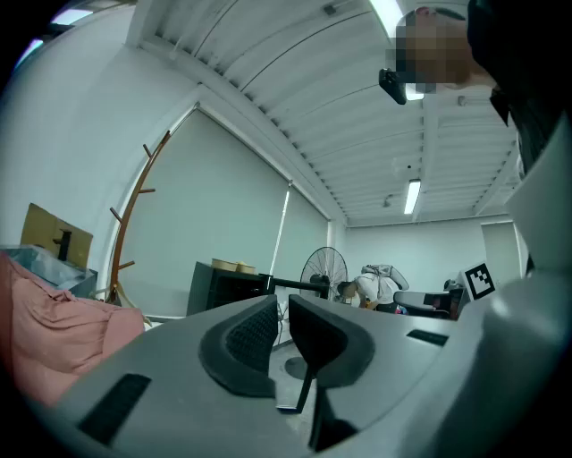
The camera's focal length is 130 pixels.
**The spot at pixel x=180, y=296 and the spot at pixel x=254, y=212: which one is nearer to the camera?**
the spot at pixel x=180, y=296

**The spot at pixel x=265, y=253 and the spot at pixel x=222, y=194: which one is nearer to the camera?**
the spot at pixel x=222, y=194

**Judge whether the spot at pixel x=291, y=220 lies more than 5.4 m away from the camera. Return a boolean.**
false

